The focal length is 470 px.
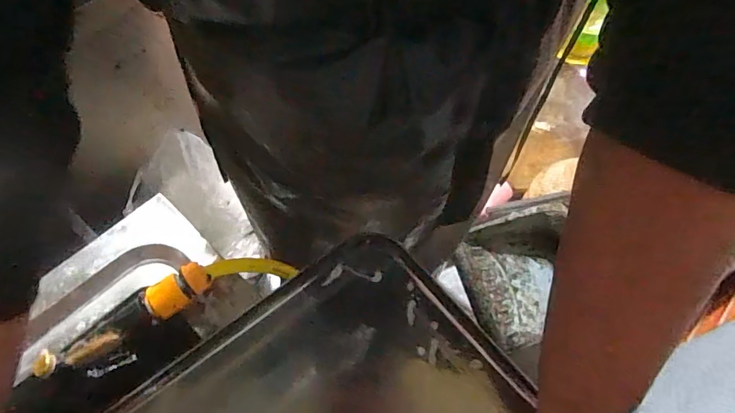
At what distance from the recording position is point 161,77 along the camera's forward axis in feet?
3.29

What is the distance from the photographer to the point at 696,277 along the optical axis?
0.29 m

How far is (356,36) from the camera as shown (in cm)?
30.6

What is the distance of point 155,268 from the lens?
1.531ft

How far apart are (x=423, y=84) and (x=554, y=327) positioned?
191 mm

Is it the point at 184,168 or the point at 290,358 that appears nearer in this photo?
the point at 290,358

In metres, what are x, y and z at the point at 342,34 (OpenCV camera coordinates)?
(-0.018, -0.111, 0.307)

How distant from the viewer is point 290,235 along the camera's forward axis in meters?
0.76

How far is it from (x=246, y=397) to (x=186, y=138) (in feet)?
1.83

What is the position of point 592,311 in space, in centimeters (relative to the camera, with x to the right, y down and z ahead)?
(14.5, 6.9, 32.5)

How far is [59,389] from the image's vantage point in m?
0.59

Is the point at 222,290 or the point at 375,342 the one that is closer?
the point at 222,290

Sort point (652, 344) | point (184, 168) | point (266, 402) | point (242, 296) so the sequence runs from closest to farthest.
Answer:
point (652, 344), point (242, 296), point (266, 402), point (184, 168)

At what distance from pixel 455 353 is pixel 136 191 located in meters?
0.85

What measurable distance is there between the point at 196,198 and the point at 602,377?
0.84 meters

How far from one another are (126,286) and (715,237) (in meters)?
0.47

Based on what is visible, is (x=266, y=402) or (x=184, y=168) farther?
(x=184, y=168)

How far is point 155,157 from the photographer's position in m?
1.00

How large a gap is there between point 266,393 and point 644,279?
0.63m

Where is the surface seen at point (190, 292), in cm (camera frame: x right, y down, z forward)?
(-16.9, 8.1, 42.7)

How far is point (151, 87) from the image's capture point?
38.96 inches

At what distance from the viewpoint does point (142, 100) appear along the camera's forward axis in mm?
976

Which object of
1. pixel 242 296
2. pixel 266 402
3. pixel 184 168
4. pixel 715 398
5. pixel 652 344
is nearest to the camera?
pixel 652 344
